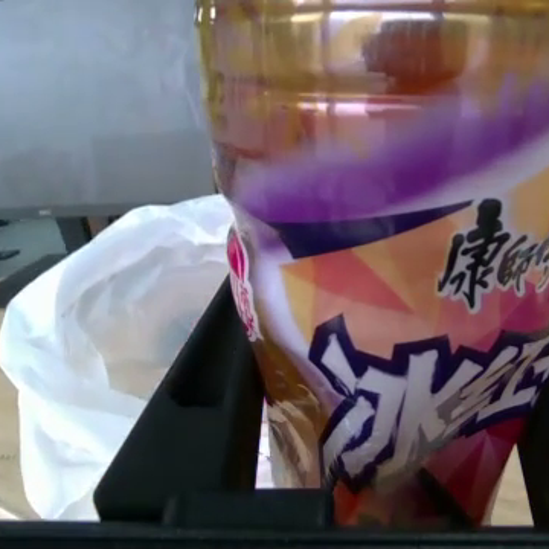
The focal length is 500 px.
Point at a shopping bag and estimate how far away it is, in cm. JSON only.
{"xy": [125, 366], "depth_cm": 43.3}
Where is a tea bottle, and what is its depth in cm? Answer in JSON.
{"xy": [415, 260], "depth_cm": 6.4}
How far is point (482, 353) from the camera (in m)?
0.074
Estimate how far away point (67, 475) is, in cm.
30.4
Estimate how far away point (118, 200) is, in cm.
65.3
